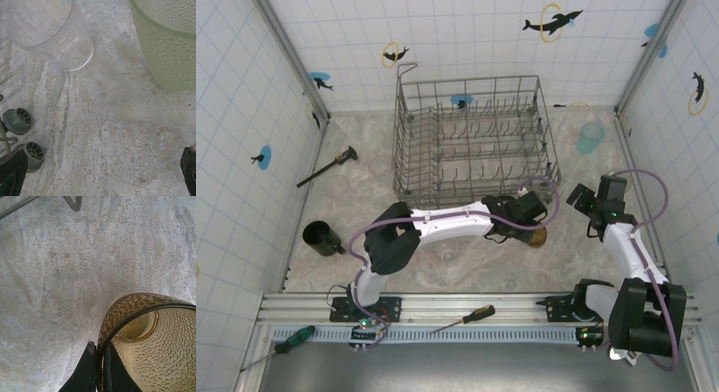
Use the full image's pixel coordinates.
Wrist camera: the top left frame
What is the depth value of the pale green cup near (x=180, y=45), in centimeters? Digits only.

7.0

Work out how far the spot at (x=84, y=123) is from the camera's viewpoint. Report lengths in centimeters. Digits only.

19.1

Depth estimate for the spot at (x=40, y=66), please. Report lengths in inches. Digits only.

9.2

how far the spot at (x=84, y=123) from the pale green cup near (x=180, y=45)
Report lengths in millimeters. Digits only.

143

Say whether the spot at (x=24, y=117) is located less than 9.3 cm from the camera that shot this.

No.

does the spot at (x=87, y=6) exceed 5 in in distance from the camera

Yes.

